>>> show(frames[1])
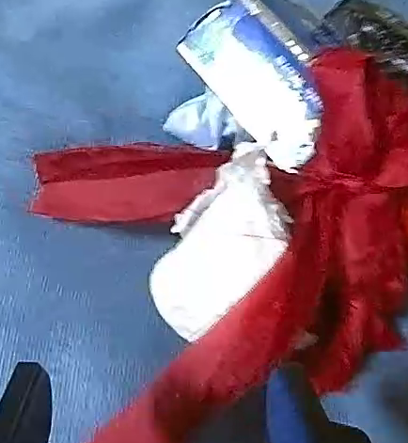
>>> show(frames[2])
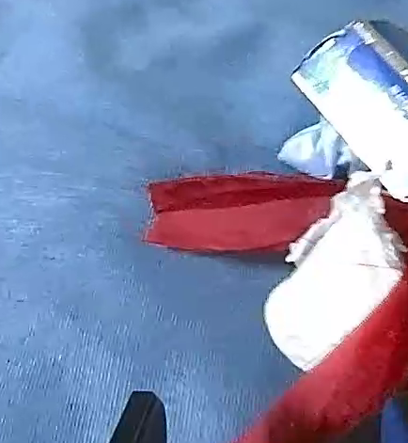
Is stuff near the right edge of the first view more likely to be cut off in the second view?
Yes.

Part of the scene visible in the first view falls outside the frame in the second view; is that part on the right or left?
Right.

